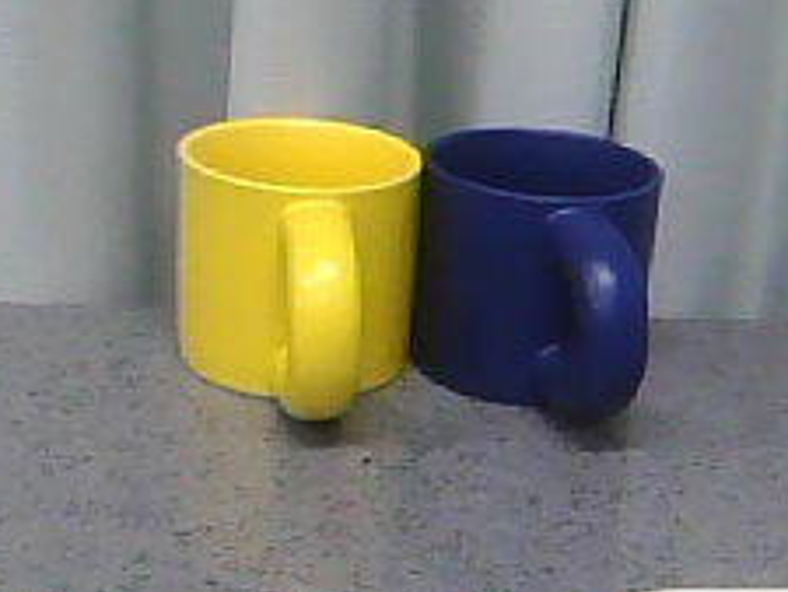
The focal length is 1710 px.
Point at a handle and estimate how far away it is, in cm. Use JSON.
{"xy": [586, 373], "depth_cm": 58.2}
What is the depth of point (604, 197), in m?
0.599
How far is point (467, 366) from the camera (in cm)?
62.9
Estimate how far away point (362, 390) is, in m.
0.629
